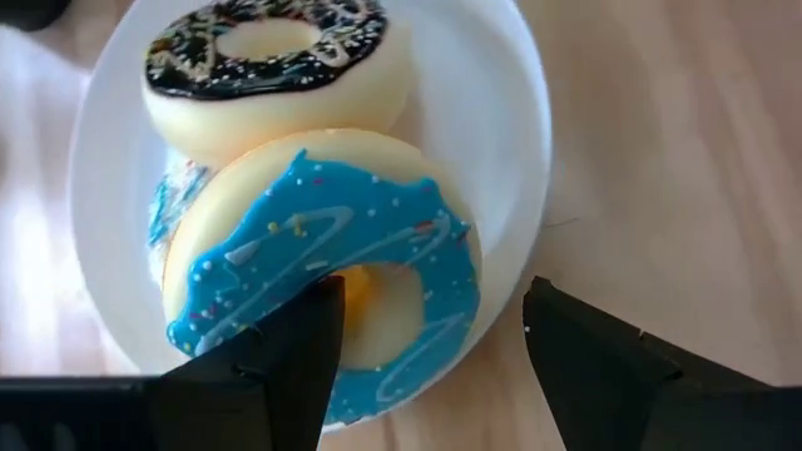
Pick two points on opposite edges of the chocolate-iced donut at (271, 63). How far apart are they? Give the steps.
Real size ≈ 6.9 cm
Opposite edges: (146, 100), (408, 42)
Size in pixels = √((408 − 146)² + (100 − 42)²) = 268 px
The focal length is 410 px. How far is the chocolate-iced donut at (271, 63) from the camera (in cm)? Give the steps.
Depth = focal length × real size ÷ size in pixels = 410 × 6.9 ÷ 268 = 10.6 cm
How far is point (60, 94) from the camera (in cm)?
20.8
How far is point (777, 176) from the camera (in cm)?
11.7
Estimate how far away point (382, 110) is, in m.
0.105
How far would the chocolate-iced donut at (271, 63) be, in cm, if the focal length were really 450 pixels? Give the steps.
Depth = focal length × real size ÷ size in pixels = 450 × 6.9 ÷ 268 = 11.6 cm
